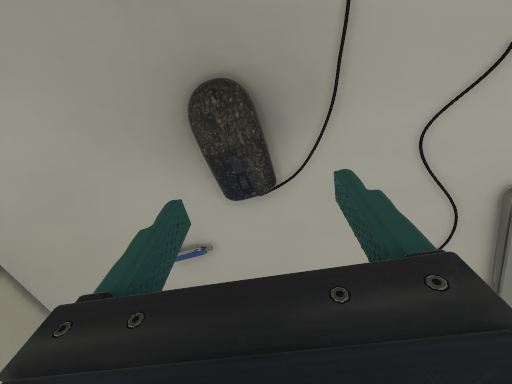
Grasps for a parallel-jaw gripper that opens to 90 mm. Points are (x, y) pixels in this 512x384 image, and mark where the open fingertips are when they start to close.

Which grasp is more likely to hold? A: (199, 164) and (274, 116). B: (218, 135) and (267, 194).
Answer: A

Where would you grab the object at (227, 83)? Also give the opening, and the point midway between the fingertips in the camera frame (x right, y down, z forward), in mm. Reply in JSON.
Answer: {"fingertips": [[196, 154], [276, 128]], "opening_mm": 78, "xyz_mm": [-19, -46, 224]}

